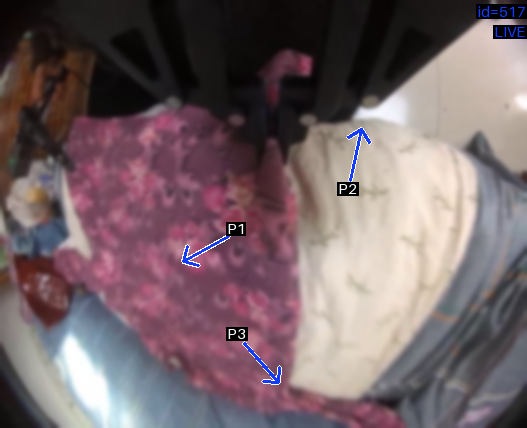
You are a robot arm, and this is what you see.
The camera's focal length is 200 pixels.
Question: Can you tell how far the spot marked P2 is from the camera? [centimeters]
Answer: 13.4 cm

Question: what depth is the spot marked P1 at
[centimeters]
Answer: 19.4 cm

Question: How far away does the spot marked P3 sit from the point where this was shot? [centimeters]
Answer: 21.0 cm

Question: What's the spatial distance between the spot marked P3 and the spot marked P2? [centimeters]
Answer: 31.8 cm

